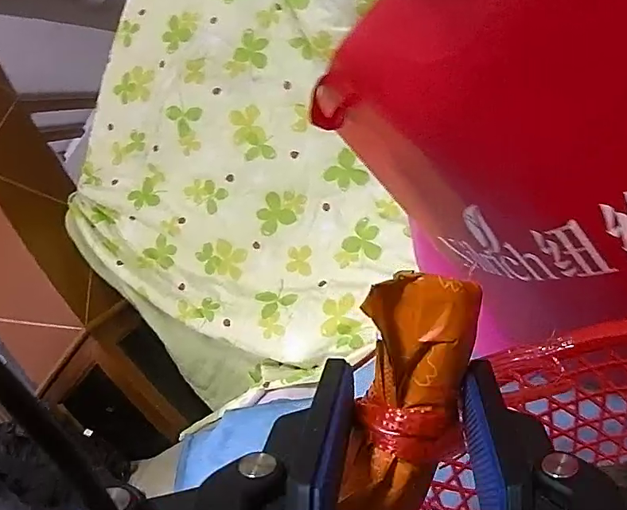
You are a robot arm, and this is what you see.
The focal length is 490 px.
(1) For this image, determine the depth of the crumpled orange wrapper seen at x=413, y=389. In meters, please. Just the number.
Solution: 0.114
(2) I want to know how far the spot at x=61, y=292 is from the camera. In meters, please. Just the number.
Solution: 1.210
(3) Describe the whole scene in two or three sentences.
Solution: A dark gripper holds a crumpled orange-brown item bound with red material. Behind it hangs a pale cloth printed with green clovers, with a large red bag bearing white lettering and a red mesh basket on the right. Brown wooden furniture and a tiled surface appear on the left, and the view looks tilted.
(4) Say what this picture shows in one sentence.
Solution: A gripper with dark jaws holds a crumpled orange-brown item tied with red material, in front of a clover-patterned cloth, a red bag and a red mesh basket.
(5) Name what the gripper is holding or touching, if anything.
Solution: A crumpled orange-brown wrapped item
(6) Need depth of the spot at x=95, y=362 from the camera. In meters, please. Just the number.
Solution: 1.222
